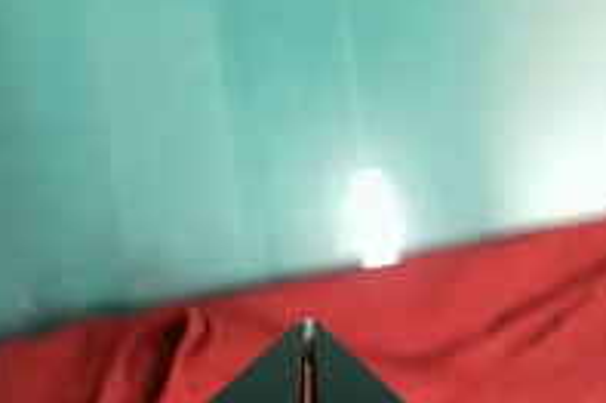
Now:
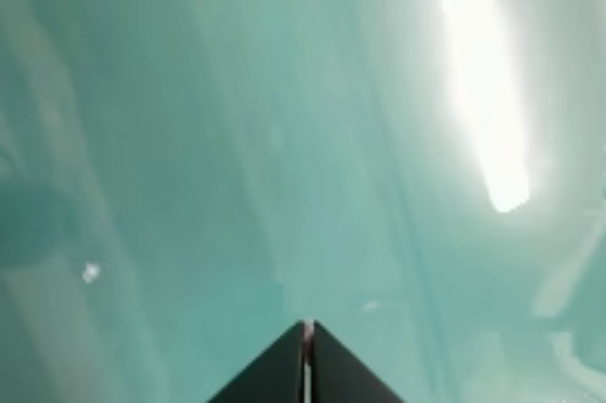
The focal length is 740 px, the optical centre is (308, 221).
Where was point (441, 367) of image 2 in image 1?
out of view
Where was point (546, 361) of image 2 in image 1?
out of view
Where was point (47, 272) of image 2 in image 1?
out of view
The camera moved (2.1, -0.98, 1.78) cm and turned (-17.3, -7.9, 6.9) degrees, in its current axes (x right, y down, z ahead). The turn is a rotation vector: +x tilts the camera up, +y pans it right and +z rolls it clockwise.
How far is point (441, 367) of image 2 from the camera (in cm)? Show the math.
Same point in image 1: out of view, so can't triangulate
Depth ≈ 39.8 cm
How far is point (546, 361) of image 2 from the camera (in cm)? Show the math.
Same point in image 1: out of view, so can't triangulate
Depth ≈ 43.3 cm
